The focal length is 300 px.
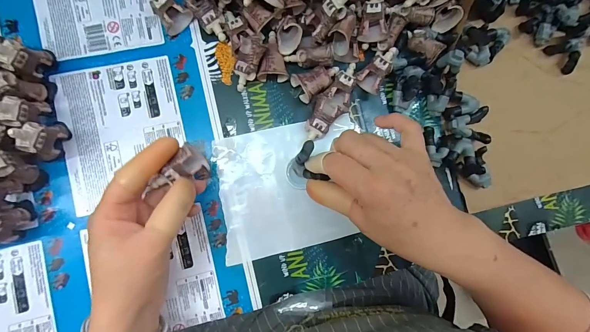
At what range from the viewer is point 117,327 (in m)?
0.210

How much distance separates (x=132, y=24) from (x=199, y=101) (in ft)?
0.327

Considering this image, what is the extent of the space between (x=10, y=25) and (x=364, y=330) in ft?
1.367

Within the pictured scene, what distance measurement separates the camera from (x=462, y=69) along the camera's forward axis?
33.5cm

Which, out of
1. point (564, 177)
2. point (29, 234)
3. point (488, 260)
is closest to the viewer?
point (488, 260)

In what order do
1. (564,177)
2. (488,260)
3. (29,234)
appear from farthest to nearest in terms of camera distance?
(564,177), (29,234), (488,260)

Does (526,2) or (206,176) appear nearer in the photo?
(206,176)

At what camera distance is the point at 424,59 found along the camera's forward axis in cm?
30.9

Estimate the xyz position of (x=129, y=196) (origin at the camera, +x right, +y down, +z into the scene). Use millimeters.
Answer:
(-128, 23, 228)

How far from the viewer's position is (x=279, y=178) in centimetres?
29.5

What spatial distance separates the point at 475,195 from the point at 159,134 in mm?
329

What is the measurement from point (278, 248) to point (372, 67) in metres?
0.202

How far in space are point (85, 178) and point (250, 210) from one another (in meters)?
0.156

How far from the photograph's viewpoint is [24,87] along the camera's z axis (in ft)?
0.810

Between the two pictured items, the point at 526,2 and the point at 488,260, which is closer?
the point at 488,260

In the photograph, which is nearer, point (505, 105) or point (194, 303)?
point (194, 303)

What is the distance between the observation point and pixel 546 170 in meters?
0.326

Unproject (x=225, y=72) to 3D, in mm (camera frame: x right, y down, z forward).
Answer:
(-69, -93, 298)

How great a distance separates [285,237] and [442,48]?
0.801 feet

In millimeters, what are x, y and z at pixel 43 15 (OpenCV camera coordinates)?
(-239, -143, 281)

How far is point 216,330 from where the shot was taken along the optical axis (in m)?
0.334

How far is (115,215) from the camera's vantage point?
0.220 meters

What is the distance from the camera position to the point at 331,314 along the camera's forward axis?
0.292 m
